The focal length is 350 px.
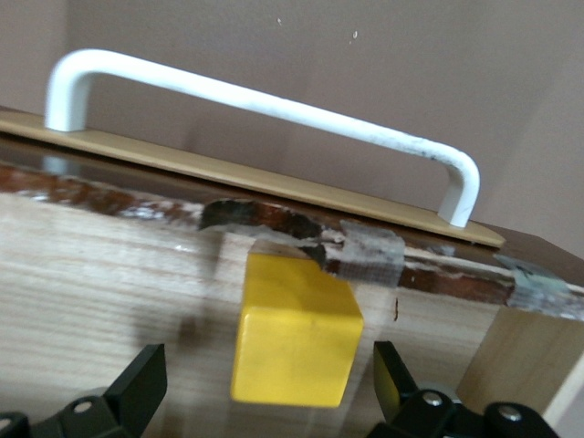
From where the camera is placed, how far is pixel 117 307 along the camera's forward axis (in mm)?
181

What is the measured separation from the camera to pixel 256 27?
24.4 centimetres

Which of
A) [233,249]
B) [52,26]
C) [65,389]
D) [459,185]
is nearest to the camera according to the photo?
[459,185]

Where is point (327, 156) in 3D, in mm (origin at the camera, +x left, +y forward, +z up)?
(-26, 282, 51)

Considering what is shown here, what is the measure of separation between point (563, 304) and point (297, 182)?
0.340 feet

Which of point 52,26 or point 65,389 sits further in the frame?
point 52,26

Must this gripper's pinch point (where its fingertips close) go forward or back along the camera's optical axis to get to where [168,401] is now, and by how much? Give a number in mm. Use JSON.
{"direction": "forward", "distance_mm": 42}

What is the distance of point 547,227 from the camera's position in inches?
12.74

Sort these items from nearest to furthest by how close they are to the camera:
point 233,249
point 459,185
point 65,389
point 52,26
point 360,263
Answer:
point 360,263 → point 459,185 → point 233,249 → point 65,389 → point 52,26

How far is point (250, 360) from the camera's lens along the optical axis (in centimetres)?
13.9

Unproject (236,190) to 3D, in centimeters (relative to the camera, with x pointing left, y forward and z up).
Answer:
(2.0, 12.2, 1.0)

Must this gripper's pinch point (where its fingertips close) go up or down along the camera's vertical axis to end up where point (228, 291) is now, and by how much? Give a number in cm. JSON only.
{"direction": "up", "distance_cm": 2.3}

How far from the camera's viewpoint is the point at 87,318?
18.2 cm

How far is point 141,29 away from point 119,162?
0.172 m

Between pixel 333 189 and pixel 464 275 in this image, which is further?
pixel 333 189

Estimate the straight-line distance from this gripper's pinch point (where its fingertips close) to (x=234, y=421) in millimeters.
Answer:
87

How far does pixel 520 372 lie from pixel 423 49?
0.720ft

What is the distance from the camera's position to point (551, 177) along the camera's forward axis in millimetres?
305

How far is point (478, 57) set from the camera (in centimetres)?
26.3

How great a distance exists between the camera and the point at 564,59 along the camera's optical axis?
269 millimetres

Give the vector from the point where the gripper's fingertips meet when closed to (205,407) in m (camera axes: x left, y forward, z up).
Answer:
(0.042, 0.047, -0.053)

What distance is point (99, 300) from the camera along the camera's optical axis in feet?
0.588

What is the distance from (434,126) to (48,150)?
260 millimetres

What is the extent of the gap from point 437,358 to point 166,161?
0.188 meters

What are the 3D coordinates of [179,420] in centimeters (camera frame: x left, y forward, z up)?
(7.0, 21.3, -12.1)

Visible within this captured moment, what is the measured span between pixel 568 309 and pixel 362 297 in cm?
9.3

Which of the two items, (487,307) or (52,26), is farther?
(52,26)
